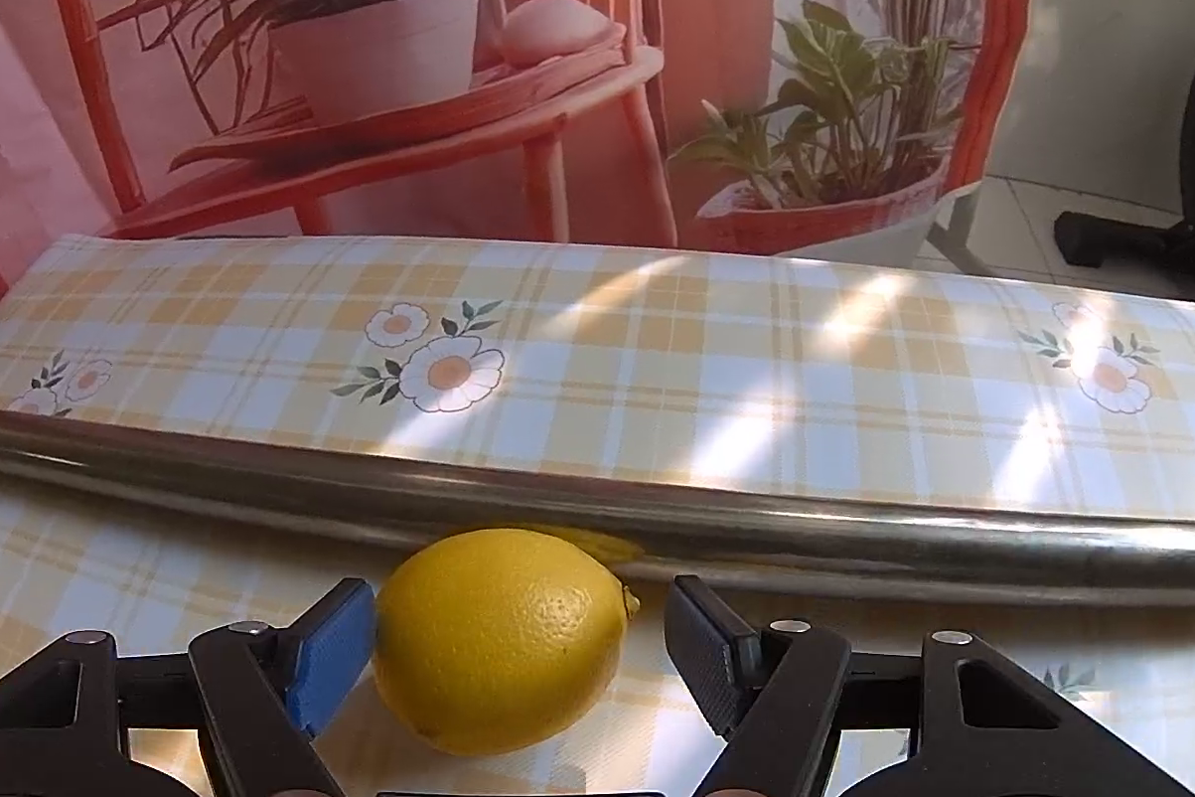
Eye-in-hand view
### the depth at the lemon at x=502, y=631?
The lemon at x=502, y=631 has a depth from the camera of 156 mm.

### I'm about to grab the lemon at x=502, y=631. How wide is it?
The span of the lemon at x=502, y=631 from edge to edge is 55 mm.

